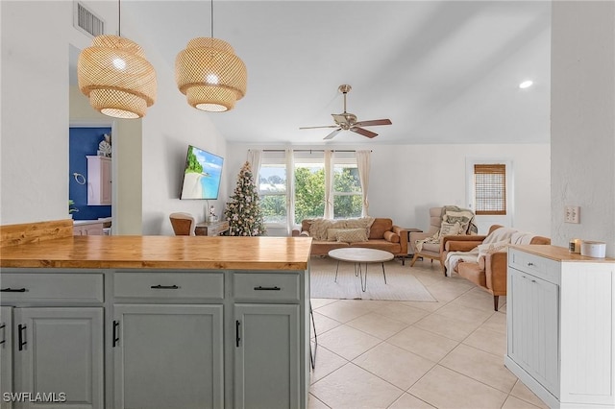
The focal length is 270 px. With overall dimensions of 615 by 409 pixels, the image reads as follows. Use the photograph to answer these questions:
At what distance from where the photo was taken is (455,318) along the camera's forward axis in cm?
290

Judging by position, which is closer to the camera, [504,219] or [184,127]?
[184,127]

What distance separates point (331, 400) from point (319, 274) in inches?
110

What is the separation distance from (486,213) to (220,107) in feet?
21.1

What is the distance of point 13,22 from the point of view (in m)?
1.76

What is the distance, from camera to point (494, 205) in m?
6.11

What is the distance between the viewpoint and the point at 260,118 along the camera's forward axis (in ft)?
16.7

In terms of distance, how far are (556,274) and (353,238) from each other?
3884 millimetres

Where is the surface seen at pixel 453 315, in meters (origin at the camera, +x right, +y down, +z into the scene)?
(1.62, 1.24, 2.96)

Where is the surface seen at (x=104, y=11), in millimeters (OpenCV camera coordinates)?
(-2004, -1909, 2617)

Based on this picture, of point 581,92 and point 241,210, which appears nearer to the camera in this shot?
point 581,92

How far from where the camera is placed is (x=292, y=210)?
20.5 ft

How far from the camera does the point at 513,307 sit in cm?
201

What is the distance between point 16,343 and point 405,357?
250 cm

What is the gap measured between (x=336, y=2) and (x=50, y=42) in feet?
8.17

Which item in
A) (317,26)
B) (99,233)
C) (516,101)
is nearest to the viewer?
(317,26)

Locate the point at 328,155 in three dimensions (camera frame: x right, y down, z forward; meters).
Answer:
(0.48, -1.15, 6.17)

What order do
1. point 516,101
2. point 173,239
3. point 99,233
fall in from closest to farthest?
point 173,239 → point 99,233 → point 516,101

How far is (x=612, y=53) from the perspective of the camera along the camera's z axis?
160cm

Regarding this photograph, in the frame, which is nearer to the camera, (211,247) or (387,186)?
(211,247)

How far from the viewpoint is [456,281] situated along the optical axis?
4.13m

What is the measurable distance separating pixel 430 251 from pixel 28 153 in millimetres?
5258

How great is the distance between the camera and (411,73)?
12.4 ft
